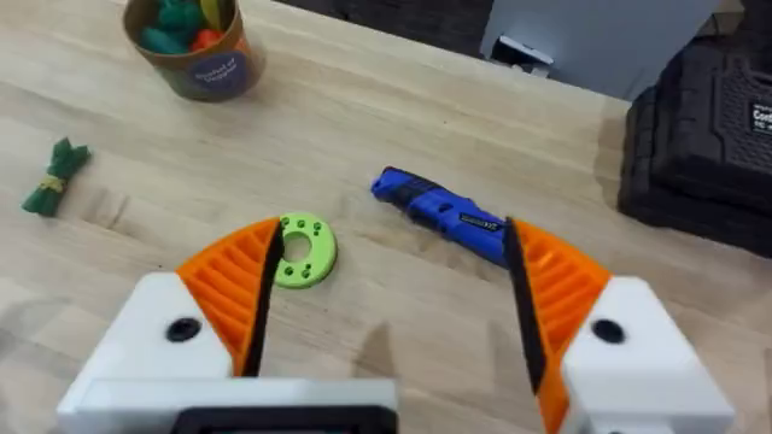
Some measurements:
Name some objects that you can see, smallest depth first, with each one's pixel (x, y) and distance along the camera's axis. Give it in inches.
black plastic case: [717, 146]; 17.5 in
green ring: [315, 267]; 19.4 in
black plastic case: [642, 198]; 19.8 in
teal toy vegetable: [152, 39]; 21.2 in
teal toy vegetable: [66, 160]; 21.3 in
brown bucket: [227, 69]; 22.1 in
orange toy vegetable: [206, 37]; 22.4 in

